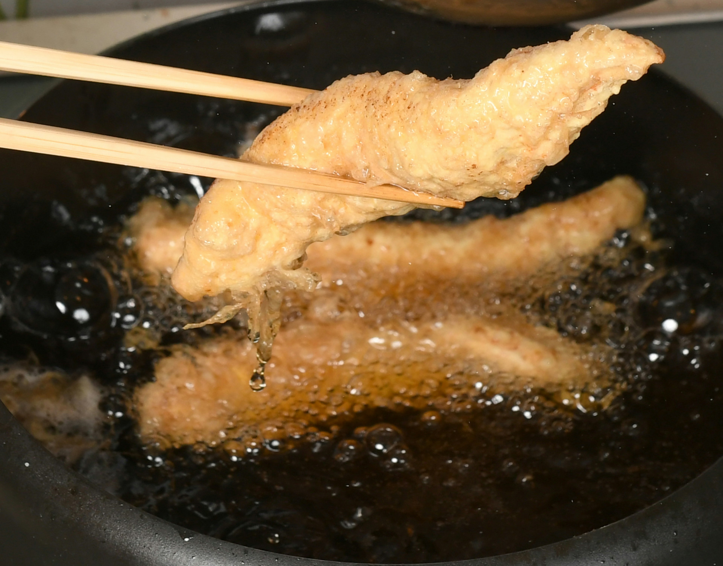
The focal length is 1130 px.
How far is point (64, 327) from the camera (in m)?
0.31
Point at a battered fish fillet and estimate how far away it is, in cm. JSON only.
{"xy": [432, 241], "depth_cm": 32.0}
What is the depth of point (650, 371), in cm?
30.9
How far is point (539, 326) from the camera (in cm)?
31.6
